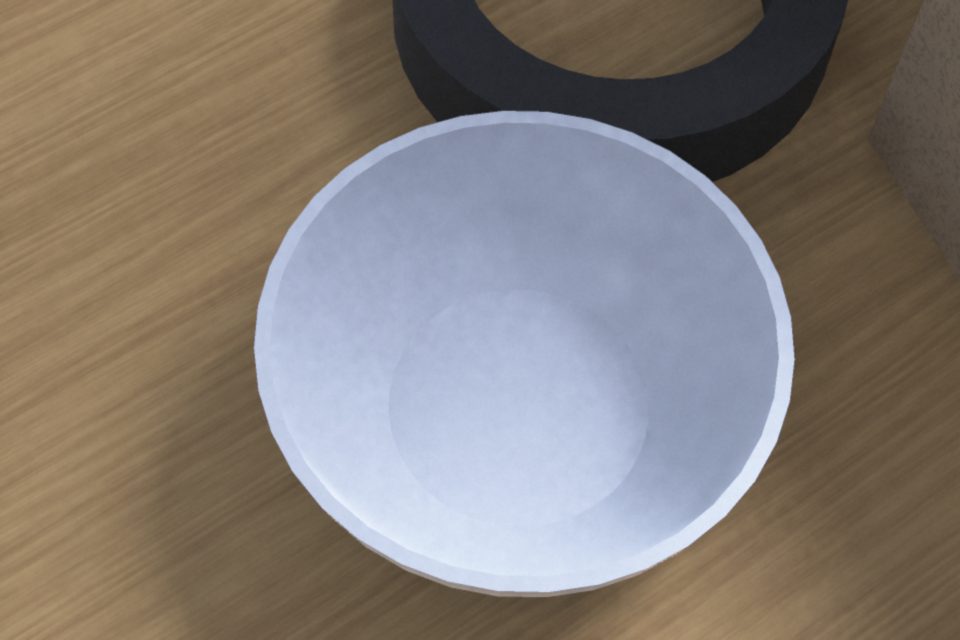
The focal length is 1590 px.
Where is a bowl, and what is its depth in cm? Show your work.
Position in the image: (524, 353)
Endpoints: (326, 510), (720, 192)
Apparent size = √((720 - 326)² + (510 - 192)²) = 506 px
True size ≈ 10.5 cm
Distance = focal length · true size / apparent size = 1590 · 10.5 / 506 = 33.0 cm
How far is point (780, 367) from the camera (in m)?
0.311
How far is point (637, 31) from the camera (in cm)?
39.5
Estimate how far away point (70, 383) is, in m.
0.348
